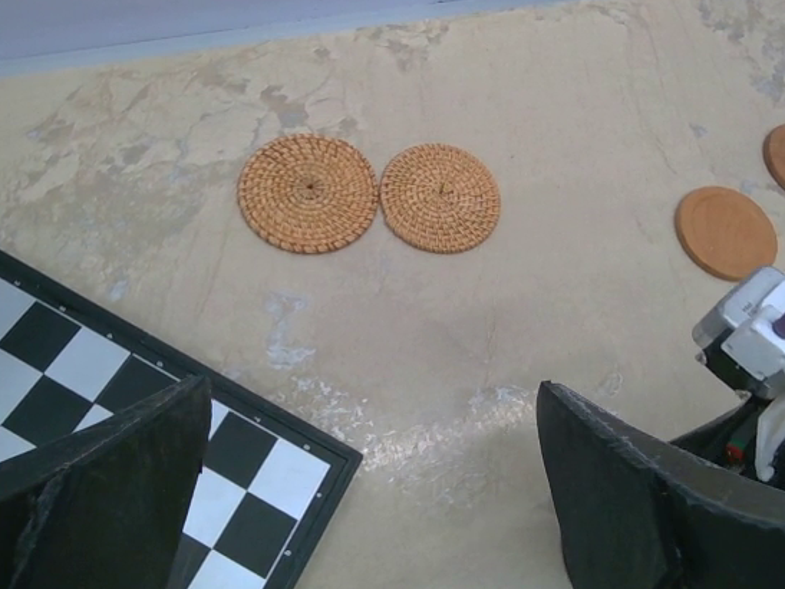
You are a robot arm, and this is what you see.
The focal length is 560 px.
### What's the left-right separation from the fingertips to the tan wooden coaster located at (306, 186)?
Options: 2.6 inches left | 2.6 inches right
2.6 inches left

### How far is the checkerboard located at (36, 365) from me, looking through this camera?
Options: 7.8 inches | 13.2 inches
13.2 inches

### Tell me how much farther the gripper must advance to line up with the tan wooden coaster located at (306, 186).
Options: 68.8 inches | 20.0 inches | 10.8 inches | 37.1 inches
10.8 inches

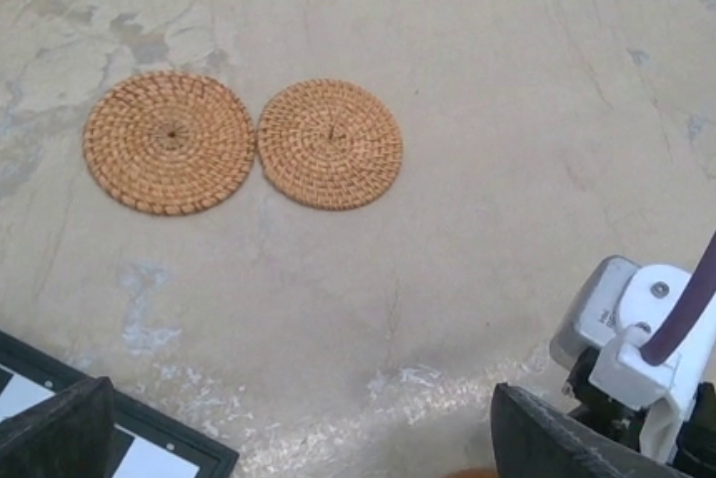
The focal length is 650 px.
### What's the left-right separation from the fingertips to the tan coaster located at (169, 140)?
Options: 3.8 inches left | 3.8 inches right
3.8 inches left

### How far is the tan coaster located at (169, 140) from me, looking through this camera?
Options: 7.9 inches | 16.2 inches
16.2 inches

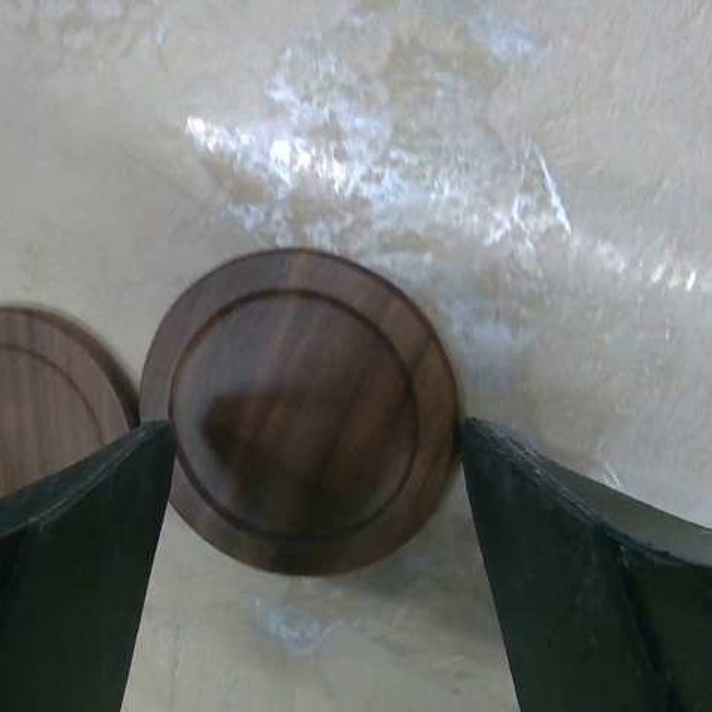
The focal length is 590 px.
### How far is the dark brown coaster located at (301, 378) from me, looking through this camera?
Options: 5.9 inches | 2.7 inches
5.9 inches

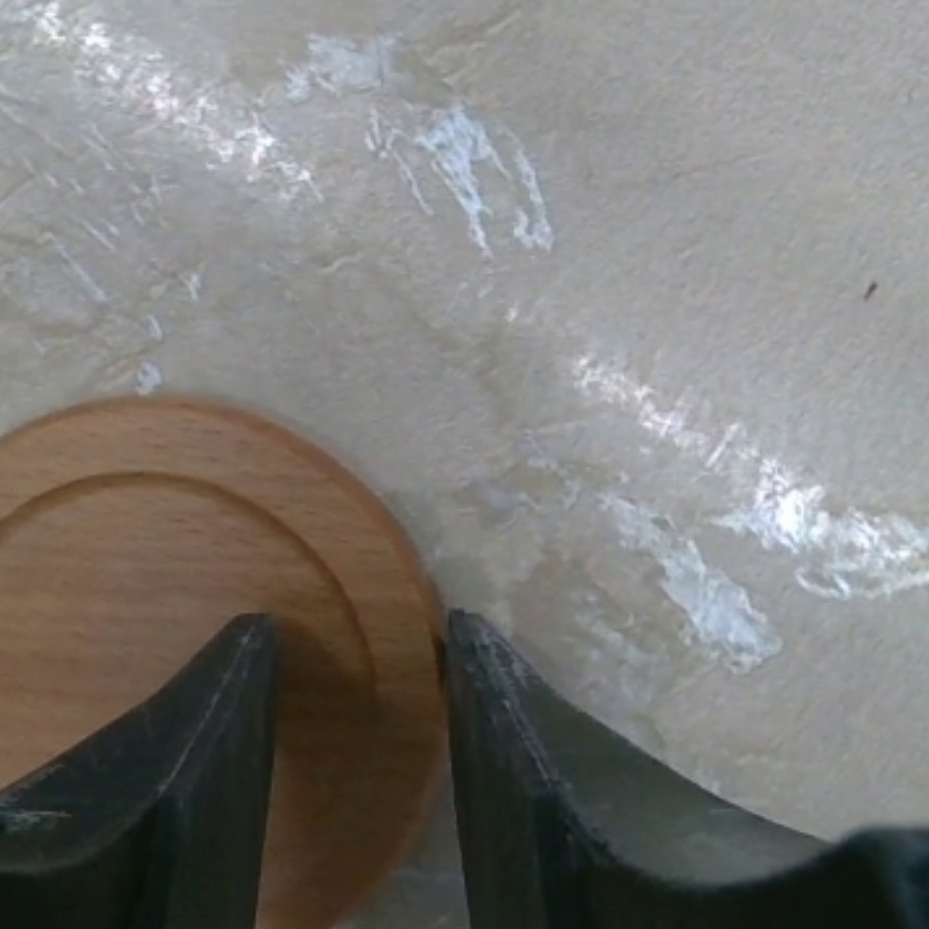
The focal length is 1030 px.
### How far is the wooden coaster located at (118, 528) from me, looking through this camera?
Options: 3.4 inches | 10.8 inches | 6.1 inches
6.1 inches

